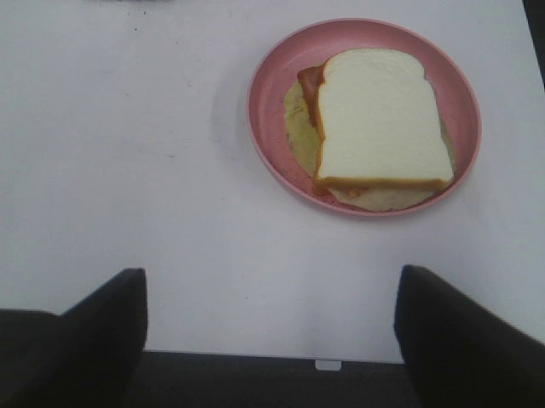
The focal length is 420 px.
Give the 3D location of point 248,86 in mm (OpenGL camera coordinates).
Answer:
(-24, 102, -426)

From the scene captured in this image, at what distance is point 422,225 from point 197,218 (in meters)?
0.197

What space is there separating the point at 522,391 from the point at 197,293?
29.7cm

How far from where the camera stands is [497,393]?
74mm

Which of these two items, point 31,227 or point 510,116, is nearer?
point 31,227

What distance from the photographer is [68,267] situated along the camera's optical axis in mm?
348

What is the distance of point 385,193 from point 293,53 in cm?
17.0

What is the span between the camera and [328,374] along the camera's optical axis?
12.65 inches

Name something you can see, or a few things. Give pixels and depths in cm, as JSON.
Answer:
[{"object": "sandwich", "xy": [378, 118], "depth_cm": 35.6}, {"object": "round pink plate", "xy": [273, 76], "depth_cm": 41.5}]

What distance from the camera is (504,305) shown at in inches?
13.71

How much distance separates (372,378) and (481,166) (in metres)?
0.218

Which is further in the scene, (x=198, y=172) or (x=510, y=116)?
(x=510, y=116)

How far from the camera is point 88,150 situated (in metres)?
0.391

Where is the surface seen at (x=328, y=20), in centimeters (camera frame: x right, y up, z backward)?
(5.5, 16.5, -42.0)

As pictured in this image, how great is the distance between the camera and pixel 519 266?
363 millimetres

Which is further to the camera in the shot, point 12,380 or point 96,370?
point 96,370

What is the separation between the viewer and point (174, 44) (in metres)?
0.442

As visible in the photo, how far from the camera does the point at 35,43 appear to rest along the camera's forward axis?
0.436m
